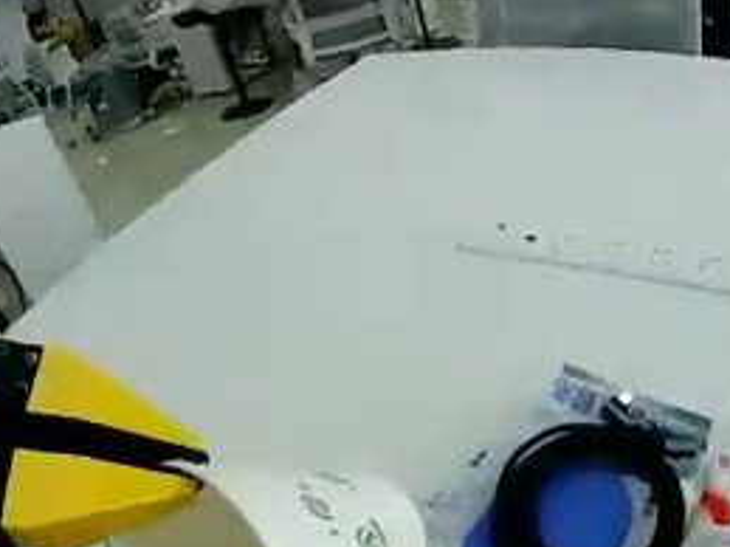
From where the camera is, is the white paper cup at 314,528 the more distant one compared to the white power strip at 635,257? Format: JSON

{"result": false}

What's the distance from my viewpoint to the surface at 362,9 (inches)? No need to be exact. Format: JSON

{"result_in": 109}

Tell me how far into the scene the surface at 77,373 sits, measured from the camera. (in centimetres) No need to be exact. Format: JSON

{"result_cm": 14}

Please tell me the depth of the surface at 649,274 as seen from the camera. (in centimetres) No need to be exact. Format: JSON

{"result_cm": 44}

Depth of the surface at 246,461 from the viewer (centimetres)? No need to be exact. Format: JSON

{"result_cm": 38}

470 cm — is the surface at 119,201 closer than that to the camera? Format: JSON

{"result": true}

